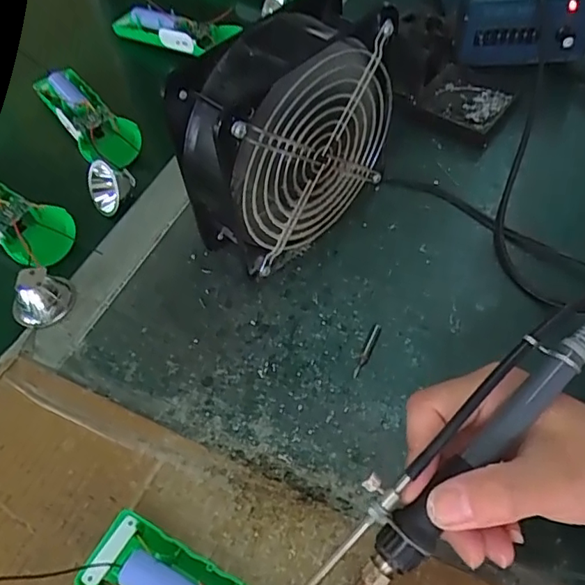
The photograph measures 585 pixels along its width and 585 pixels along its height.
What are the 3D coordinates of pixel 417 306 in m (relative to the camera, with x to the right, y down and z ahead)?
(0.084, 0.009, 0.376)

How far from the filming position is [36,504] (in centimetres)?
30.6

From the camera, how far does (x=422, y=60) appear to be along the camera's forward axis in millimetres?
413

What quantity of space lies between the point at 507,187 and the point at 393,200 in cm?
8.2

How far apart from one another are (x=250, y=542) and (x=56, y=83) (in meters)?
0.388

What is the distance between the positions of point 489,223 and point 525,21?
0.487ft

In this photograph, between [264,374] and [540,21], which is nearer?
[264,374]

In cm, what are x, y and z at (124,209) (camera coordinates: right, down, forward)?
(-12.6, -6.2, 41.6)

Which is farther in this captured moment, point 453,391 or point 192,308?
point 192,308

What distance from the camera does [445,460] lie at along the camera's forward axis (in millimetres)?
237

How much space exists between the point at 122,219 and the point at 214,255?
0.257 ft

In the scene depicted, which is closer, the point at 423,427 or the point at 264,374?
the point at 423,427

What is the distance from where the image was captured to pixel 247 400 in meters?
0.345

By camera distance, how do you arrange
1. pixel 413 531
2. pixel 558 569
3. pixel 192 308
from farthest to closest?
pixel 192 308 → pixel 558 569 → pixel 413 531

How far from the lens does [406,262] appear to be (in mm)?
395

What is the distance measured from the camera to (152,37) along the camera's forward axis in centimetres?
50.0

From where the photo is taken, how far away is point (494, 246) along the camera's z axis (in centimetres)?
40.1

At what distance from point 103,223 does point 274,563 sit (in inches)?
10.85

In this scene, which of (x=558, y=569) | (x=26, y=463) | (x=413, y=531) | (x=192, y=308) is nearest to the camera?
(x=413, y=531)

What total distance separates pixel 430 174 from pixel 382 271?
0.311 ft

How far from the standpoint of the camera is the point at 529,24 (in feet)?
1.330

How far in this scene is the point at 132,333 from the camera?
371 mm

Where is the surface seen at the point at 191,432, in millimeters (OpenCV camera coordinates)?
(-60, 84, 332)
